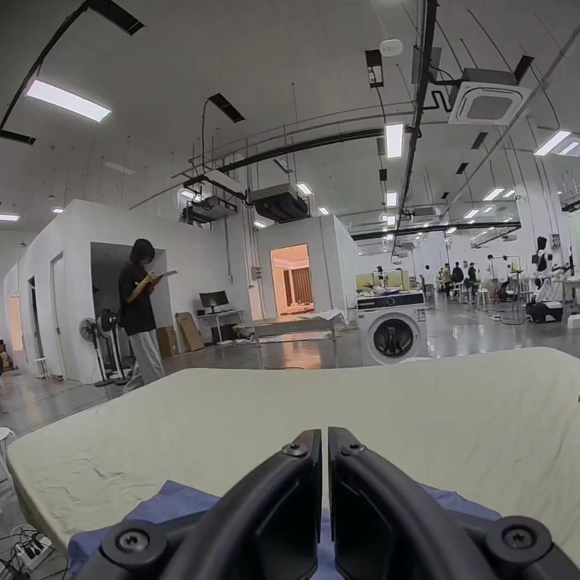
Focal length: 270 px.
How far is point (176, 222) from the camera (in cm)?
557.3
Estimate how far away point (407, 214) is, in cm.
818.7
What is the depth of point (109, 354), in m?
4.241
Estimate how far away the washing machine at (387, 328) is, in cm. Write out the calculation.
Real size ≈ 58.6 cm
Edges: (359, 332), (425, 325)
Apparent size = √((425 − 359)² + (332 − 325)²) = 66 px
Distance from the camera = focal length × real size ÷ apparent size = 270 × 58.6 ÷ 66 = 239.7 cm
